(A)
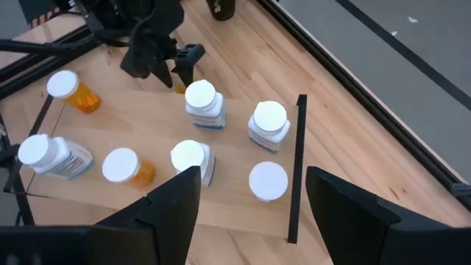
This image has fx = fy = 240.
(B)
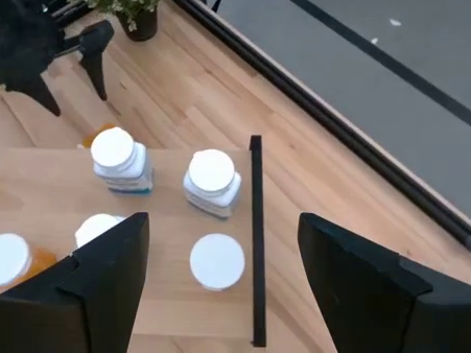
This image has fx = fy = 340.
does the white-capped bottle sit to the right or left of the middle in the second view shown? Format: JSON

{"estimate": "left"}

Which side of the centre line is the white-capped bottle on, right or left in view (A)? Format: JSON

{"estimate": "left"}

